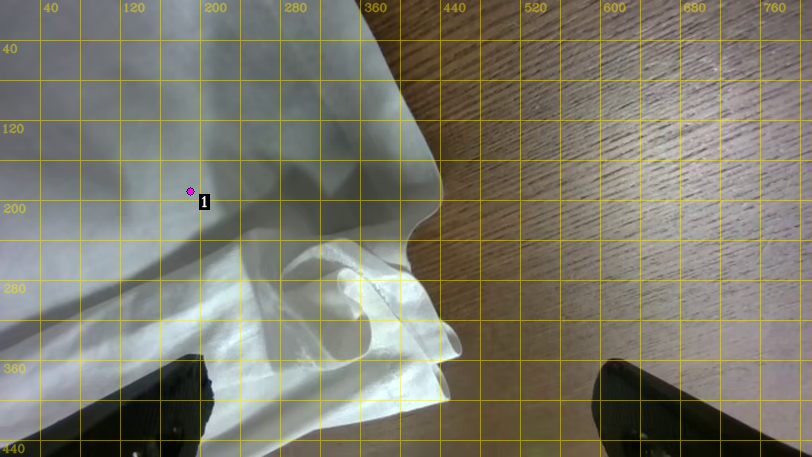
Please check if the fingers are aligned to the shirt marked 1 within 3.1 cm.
No
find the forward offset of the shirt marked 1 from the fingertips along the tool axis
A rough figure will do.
5 cm
